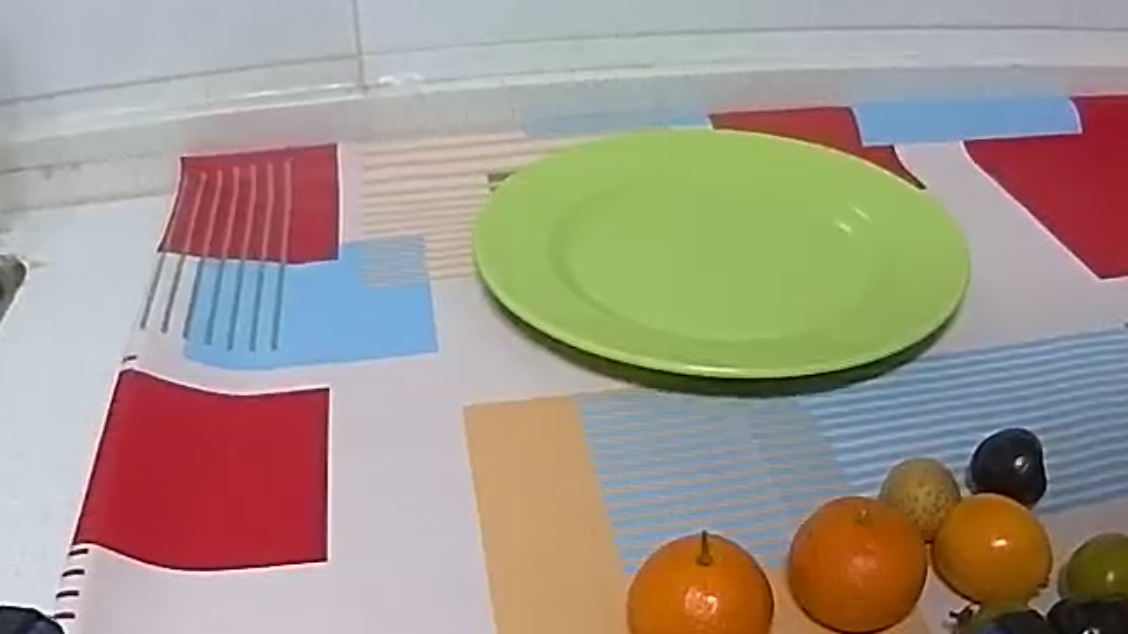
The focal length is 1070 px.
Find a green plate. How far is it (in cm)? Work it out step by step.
Position in the image: (668, 251)
Edge pixels: (474, 234), (968, 275)
Apparent size = √((968 - 474)² + (275 - 234)²) = 496 px
Physical size ≈ 21.5 cm
Distance from the camera = focal length · physical size / apparent size = 1070 · 21.5 / 496 = 46.4 cm
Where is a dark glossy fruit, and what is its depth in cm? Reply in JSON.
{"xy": [1008, 464], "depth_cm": 32.5}
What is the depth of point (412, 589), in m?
0.32
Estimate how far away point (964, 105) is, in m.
0.59
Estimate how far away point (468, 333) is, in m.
0.44
